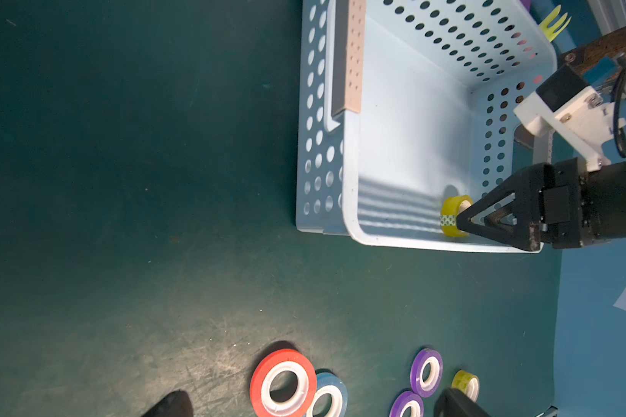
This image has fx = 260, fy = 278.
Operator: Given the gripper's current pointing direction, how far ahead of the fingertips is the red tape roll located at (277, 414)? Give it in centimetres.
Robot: 6.1 centimetres or so.
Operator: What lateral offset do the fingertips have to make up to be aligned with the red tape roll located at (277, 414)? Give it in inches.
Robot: About 1.3 inches to the left, I think.
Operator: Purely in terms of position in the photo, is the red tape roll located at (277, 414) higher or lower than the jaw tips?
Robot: In the photo, the red tape roll located at (277, 414) appears lower than the jaw tips.
